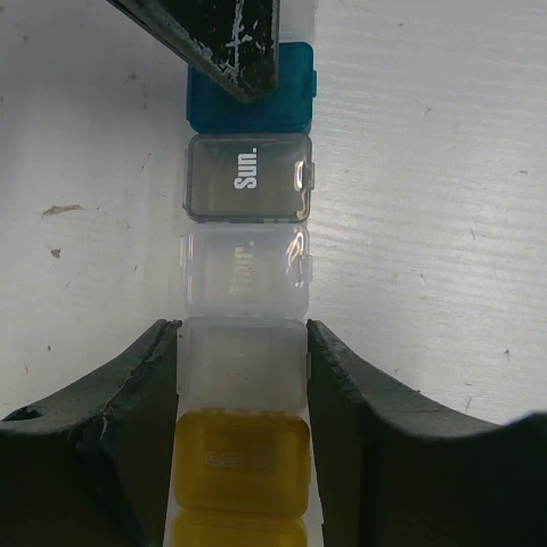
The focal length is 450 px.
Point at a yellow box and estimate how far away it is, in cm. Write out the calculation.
Position in the image: (239, 462)
Edge pixels: (239, 510), (245, 414)
Apparent span = sqrt((245 - 239)^2 + (510 - 414)^2) = 96 px
Real span: about 2.8 cm
Distance from the camera = focal length * real span / apparent span = 450 * 2.8 / 96 = 13.1 cm
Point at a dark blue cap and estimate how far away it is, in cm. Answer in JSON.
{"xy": [214, 111], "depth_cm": 14.0}
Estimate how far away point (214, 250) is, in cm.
13.8
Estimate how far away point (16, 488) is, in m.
0.05
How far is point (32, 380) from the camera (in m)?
0.17
